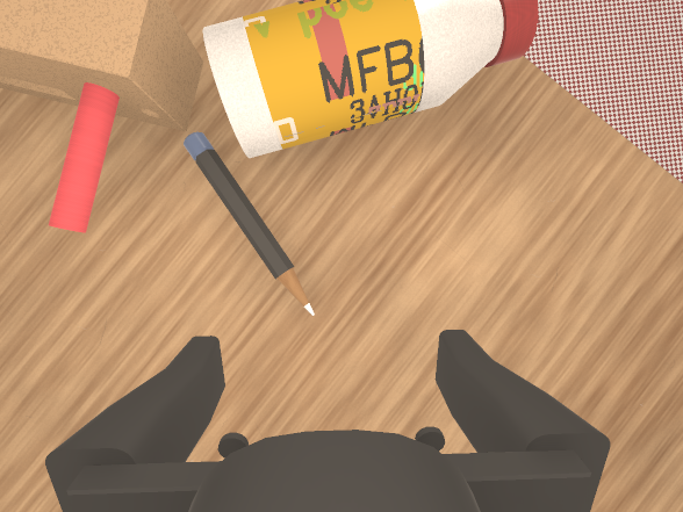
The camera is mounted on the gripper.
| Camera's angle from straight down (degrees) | 3 |
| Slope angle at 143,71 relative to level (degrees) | 90 |
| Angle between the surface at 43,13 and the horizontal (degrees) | 0 |
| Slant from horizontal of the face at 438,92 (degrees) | 74 |
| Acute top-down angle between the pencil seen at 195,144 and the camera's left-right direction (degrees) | 56 |
